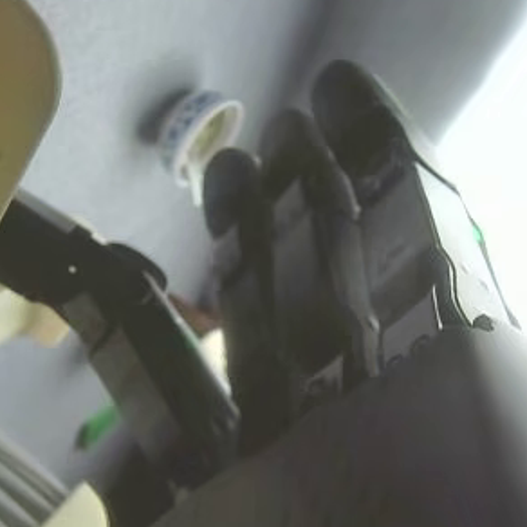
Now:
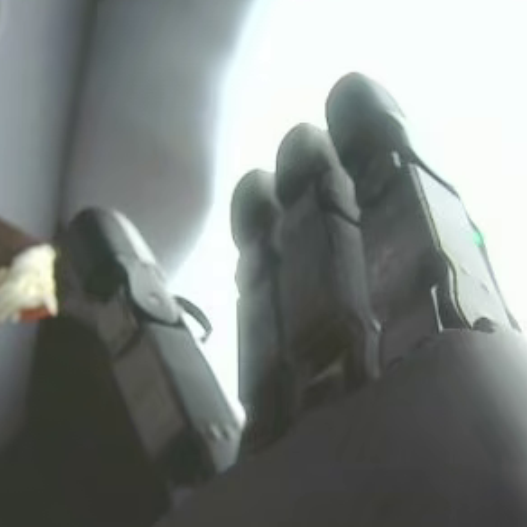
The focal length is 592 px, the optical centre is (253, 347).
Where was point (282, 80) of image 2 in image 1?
[463, 185]
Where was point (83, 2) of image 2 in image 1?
[277, 108]
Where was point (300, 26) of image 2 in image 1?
[492, 140]
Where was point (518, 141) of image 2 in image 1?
out of view
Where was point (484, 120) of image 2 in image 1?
out of view
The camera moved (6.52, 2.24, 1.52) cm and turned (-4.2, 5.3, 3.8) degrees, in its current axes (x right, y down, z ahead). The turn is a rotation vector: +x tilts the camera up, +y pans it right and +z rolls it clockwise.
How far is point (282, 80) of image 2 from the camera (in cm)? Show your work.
Match in image 1: (463, 185)
Lens distortion: small
Without the rotation = (463, 185) rotated by (4.2, -5.3, -3.8) degrees = (395, 131)
Shift in x = 395 - 282 = 113 px
Pixels from centre = 395 - 253 = 142 px
Depth = (focal length * move right - pixels from centre * move ahead) / shift = (592 * 6.52 - 142 * 1.52) / 113 = (3859.84 - 215.84) / 113 = 3644 / 113 = 32.2 cm
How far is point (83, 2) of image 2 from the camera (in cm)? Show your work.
Match in image 1: (277, 108)
Lens distortion: small
Without the rotation = (277, 108) rotated by (4.2, -5.3, -3.8) degrees = (204, 56)
Shift in x = 204 - 83 = 121 px
Pixels from centre = 204 - 253 = -49 px
Depth = (focal length * move right - pixels from centre * move ahead) / shift = (592 * 6.52 - (-49) * 1.52) / 121 = (3859.84 - (-74.48)) / 121 = 3934.32 / 121 = 32.5 cm
